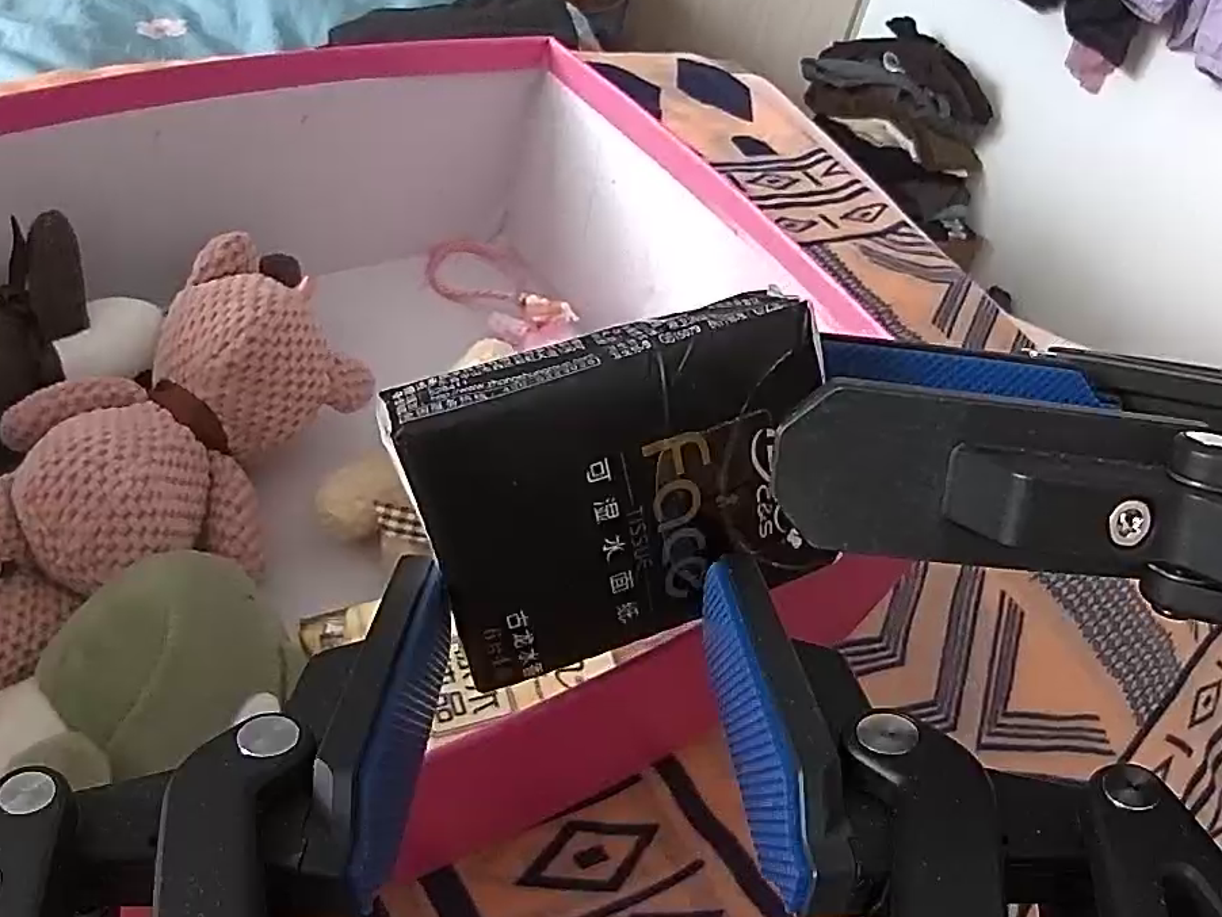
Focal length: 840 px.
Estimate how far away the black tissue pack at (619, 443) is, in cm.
12.9
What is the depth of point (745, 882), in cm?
19.2
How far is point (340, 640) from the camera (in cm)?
18.2
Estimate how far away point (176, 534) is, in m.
0.194
